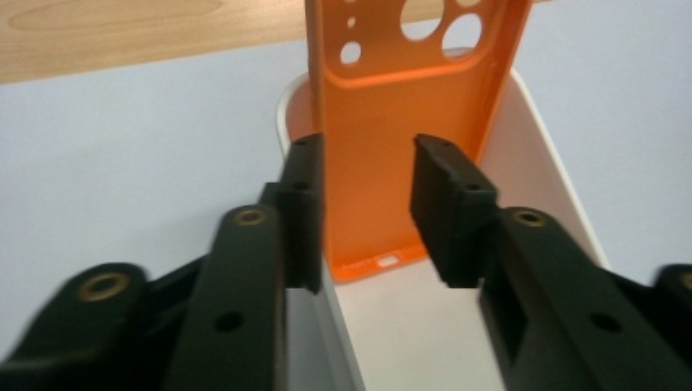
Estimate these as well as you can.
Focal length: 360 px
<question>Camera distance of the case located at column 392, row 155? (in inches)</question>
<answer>Close to 6 in.</answer>
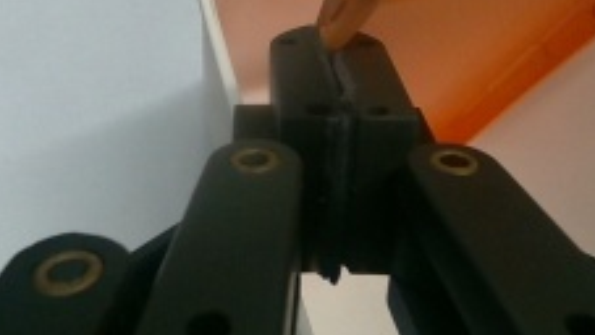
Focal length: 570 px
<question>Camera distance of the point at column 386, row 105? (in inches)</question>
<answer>Close to 4 in.</answer>
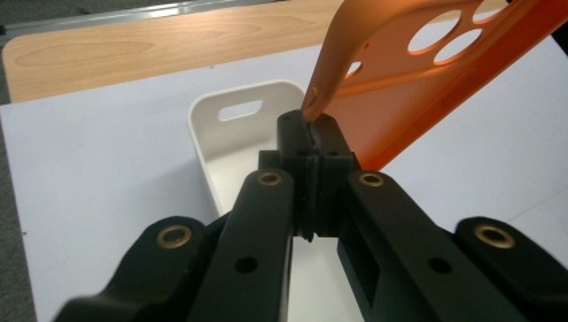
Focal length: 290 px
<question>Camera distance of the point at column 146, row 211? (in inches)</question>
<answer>Close to 10 in.</answer>
